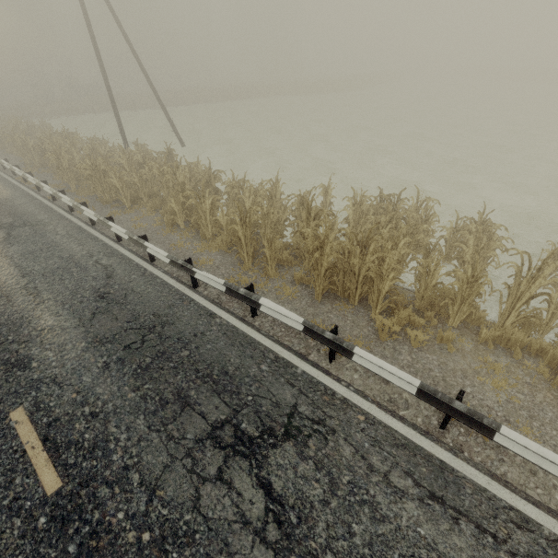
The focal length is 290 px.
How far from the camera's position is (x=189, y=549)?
331 centimetres

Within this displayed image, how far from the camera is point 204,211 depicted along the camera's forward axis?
9173mm

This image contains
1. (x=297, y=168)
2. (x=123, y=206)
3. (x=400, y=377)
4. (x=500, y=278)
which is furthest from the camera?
(x=297, y=168)

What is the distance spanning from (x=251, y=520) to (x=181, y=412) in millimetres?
1844

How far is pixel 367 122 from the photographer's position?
28.4 meters

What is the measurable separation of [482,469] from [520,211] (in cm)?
1178

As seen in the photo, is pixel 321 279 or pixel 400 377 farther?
pixel 321 279

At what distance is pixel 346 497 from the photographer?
3652 millimetres

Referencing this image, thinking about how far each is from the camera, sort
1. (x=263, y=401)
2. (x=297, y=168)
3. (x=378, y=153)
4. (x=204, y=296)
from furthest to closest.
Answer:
(x=378, y=153) → (x=297, y=168) → (x=204, y=296) → (x=263, y=401)

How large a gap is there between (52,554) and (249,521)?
223 centimetres

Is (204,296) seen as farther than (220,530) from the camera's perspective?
Yes

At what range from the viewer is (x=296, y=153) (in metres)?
20.4

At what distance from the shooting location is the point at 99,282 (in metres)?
7.66

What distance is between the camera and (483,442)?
429 cm

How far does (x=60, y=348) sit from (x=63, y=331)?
19.2 inches

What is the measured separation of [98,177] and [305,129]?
65.4 ft

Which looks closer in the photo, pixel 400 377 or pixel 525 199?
pixel 400 377

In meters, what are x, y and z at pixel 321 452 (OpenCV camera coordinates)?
(0.60, 2.45, 4.10)

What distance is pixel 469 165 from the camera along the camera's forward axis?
670 inches

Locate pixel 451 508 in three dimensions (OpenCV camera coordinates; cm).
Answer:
(212, 282, 353)

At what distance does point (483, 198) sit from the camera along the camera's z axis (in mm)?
12996
